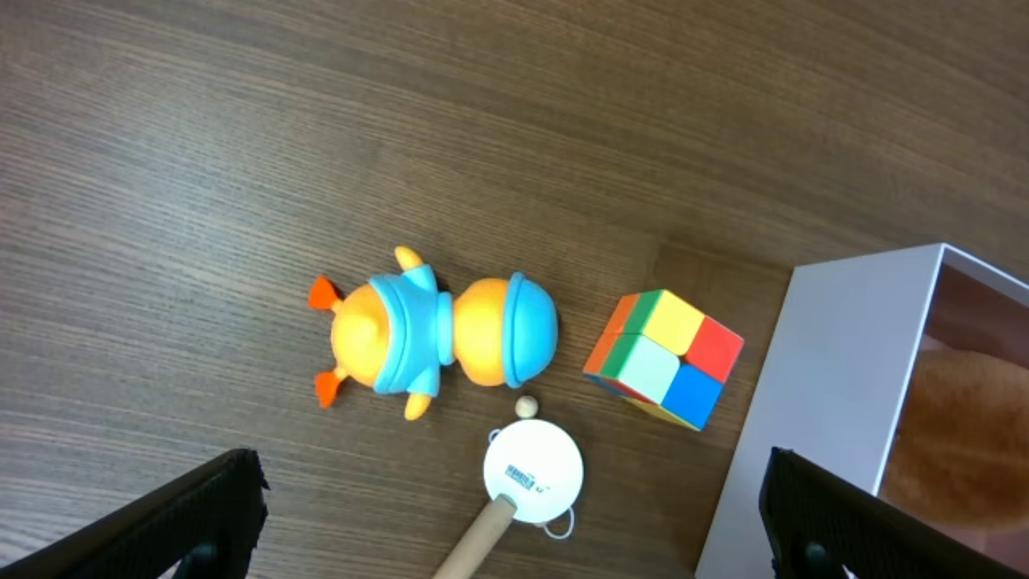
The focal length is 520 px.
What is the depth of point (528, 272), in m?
0.285
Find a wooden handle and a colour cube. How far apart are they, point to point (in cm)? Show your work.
Wooden handle: pixel (476, 541), depth ≈ 25.4 cm
Colour cube: pixel (664, 357), depth ≈ 24.2 cm
Offset in the image plane ≈ 12.7 cm
Depth offset = 25.4 − 24.2 = 1.2 cm
Straight-line distance = √(offset in the image plane² + depth offset²) = √(12.7² + 1.2²) = 12.8 cm
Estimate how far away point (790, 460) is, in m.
0.087
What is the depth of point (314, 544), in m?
0.252
